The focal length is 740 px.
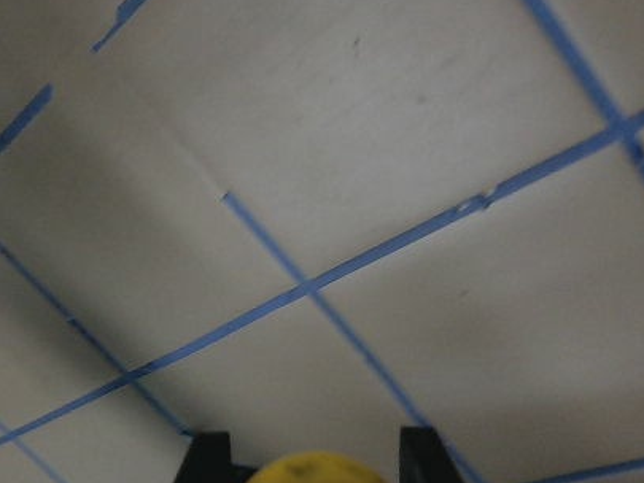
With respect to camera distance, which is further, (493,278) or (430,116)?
(493,278)

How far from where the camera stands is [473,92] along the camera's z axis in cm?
44.2

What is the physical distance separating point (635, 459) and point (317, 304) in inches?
10.29

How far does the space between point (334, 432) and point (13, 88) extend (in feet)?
1.301

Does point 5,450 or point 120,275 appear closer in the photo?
point 120,275

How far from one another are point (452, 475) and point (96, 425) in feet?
2.326

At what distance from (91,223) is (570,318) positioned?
1.225 feet

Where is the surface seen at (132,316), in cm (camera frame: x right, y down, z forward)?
(-17.0, 6.8, 65.7)

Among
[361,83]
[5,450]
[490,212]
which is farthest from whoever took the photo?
[5,450]

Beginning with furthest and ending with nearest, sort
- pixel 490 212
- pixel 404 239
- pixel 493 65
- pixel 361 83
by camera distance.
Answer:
1. pixel 404 239
2. pixel 490 212
3. pixel 361 83
4. pixel 493 65

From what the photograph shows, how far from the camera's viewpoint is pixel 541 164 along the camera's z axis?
457 millimetres

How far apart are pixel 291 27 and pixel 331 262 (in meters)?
0.181

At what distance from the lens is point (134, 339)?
2.213ft

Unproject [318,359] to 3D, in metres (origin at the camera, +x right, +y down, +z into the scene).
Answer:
(-0.003, 0.097, 0.617)

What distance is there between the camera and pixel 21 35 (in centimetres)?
50.8

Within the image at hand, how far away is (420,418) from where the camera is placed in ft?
2.043

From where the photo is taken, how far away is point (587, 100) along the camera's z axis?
1.401 ft

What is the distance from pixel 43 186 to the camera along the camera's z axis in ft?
1.944

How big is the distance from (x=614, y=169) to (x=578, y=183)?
2.2 cm

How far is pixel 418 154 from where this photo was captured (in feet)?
1.565

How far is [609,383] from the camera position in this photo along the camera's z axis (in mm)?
544

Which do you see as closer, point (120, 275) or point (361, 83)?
point (361, 83)

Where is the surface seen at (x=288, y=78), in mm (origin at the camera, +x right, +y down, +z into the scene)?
(-21, -105, 470)
